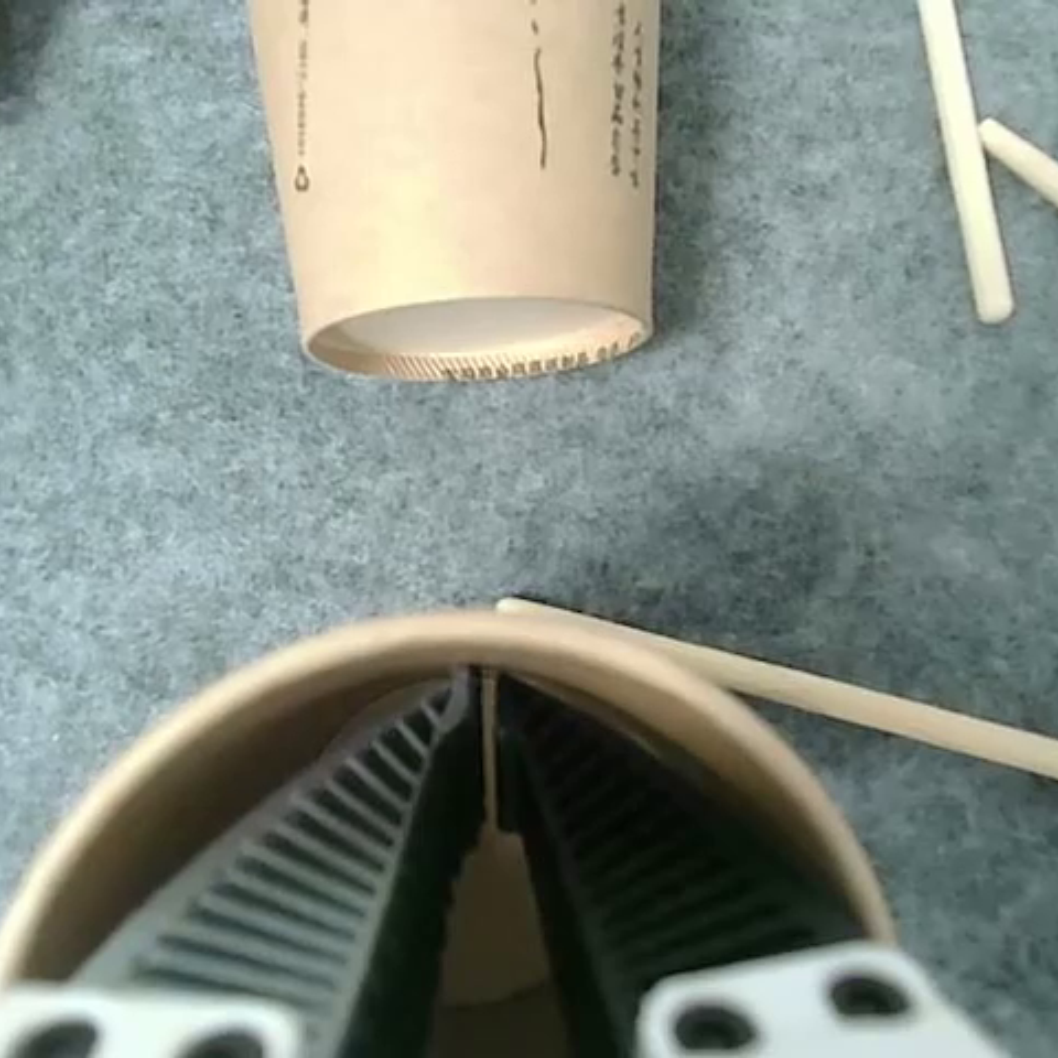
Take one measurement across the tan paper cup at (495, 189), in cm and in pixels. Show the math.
Actual span ~ 5.2 cm
Edge pixels: (278, 189), (653, 189)
Span in the image = 653 - 278 = 375 px
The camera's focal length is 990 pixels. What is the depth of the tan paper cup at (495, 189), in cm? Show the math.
Depth = focal length * actual span / span in the image = 990 * 5.2 / 375 = 13.7 cm
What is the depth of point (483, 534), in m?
0.173
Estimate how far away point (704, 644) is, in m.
0.165
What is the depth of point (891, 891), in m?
0.156
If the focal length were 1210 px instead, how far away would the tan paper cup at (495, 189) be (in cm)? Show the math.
Depth = focal length * actual span / span in the image = 1210 * 5.2 / 375 = 16.8 cm
